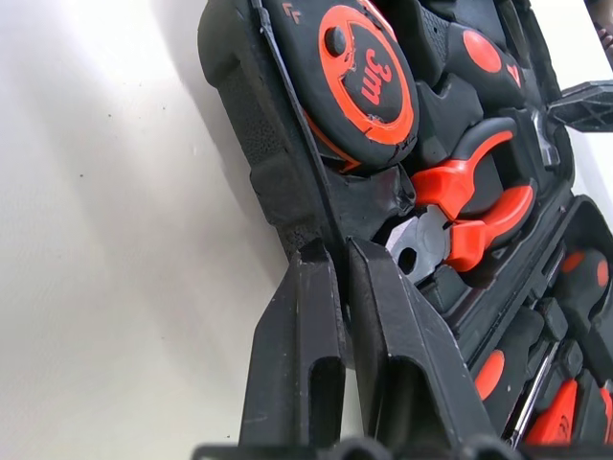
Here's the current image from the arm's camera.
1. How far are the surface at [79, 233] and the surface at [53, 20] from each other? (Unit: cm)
Best guess: 5.8 cm.
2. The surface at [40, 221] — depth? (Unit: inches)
Its depth is about 3.5 in.
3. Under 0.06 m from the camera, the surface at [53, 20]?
No.
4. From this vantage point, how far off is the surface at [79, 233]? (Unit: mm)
That's 94 mm.
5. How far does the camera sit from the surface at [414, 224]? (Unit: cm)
12.6 cm.
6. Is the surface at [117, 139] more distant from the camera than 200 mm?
No.
